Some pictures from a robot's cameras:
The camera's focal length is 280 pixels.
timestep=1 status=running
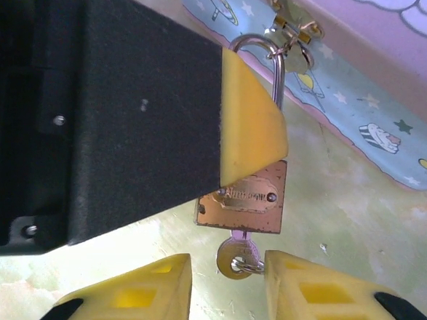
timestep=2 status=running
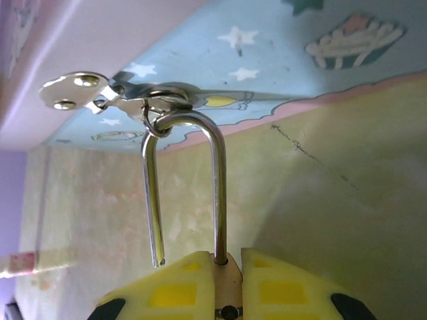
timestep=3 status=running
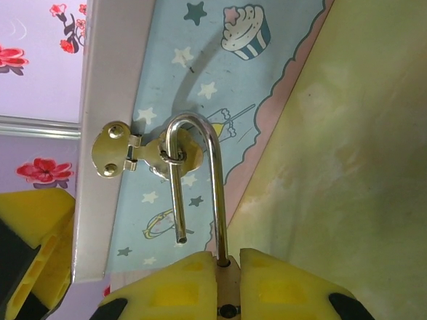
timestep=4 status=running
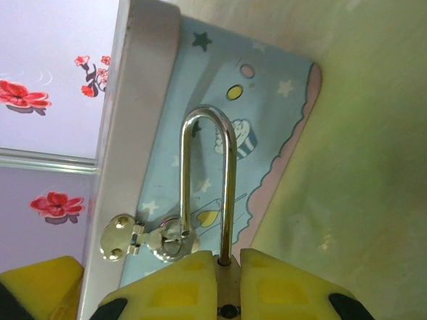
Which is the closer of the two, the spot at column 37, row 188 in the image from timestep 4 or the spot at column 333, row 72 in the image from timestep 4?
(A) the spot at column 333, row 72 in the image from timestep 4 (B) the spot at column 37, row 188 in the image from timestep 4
A

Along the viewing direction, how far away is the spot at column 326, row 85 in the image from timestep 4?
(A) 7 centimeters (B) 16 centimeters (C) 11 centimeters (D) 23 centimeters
C

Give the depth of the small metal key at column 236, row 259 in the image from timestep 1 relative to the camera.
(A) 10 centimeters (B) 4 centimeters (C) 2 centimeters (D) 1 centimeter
A

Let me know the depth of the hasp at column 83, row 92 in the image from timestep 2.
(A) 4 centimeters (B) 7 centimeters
B

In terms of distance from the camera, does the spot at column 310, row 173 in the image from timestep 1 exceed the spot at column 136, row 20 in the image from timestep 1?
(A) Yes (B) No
A

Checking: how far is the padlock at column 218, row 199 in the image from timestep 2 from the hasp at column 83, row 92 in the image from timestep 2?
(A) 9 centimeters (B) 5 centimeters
B

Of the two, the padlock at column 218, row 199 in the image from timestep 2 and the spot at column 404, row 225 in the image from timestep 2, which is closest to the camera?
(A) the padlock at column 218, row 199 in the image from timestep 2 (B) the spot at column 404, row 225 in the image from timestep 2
B

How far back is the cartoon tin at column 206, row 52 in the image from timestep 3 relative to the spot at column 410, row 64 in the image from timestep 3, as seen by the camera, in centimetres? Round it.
2 centimeters

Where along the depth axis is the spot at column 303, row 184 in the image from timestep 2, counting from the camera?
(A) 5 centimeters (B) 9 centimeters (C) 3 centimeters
B

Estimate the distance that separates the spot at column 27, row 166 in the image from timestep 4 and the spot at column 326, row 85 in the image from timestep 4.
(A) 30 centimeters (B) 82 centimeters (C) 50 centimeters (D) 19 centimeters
B

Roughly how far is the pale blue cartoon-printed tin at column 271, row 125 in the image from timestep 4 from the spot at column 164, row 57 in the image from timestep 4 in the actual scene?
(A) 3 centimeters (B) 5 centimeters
B

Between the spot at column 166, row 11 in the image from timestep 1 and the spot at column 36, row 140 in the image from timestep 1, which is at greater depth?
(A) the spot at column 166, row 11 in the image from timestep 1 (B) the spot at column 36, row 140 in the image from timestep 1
A

